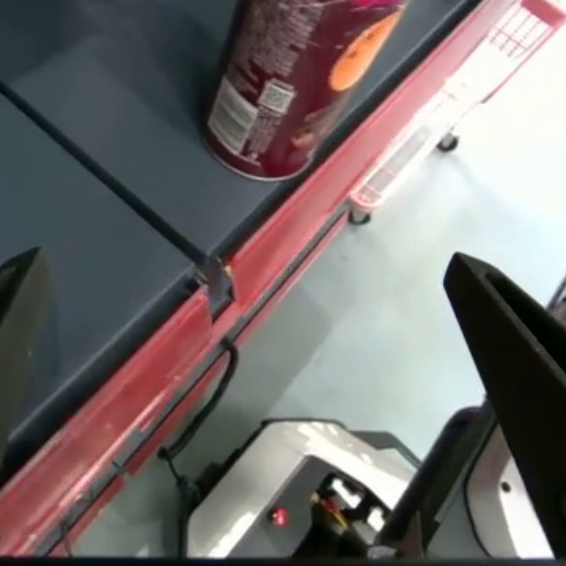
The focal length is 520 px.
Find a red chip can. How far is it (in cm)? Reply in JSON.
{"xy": [308, 41], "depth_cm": 20.2}
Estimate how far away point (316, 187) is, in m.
0.293
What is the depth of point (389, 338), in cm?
136.1
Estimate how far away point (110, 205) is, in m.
0.250
